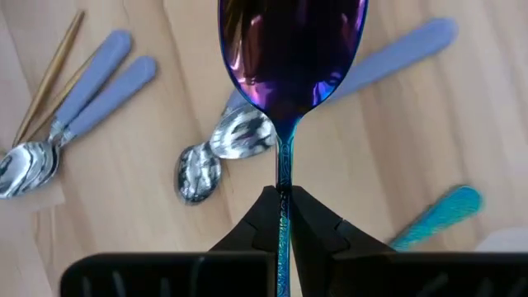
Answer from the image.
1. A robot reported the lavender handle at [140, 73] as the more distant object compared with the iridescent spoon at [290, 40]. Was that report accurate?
yes
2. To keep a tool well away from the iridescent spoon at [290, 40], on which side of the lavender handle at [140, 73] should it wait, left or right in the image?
left
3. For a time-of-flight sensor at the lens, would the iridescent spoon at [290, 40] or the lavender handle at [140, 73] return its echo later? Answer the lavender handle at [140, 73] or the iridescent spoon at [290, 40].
the lavender handle
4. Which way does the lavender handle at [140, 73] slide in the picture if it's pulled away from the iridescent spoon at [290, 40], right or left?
left
